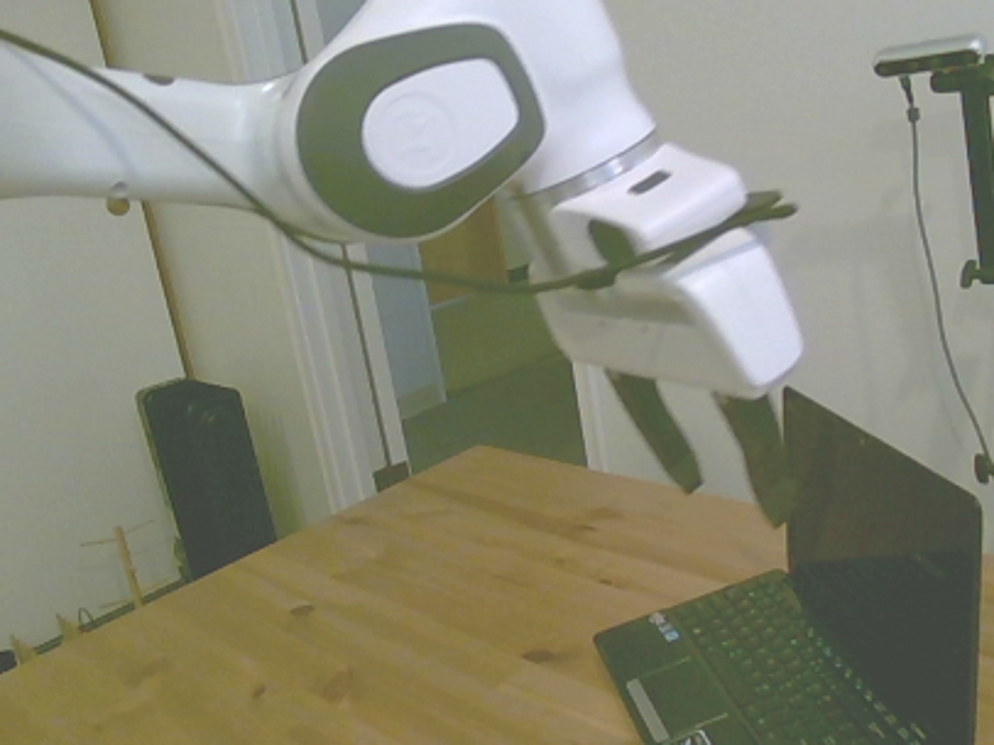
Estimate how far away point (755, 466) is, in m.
0.497
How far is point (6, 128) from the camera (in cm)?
40.7
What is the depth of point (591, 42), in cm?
44.1
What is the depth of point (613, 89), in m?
0.453
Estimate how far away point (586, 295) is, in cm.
54.1
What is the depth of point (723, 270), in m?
0.426
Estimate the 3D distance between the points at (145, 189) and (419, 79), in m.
0.169
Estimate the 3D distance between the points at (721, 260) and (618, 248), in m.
0.049
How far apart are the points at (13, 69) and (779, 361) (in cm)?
35.8
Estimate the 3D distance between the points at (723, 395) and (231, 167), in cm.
27.4
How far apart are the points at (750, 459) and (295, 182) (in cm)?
26.0
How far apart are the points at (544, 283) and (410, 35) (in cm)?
20.3
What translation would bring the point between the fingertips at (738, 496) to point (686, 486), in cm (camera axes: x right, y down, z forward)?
-2.8, -0.1, 3.0
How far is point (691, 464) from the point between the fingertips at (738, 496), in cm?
4.2
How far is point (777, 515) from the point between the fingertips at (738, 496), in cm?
4.9
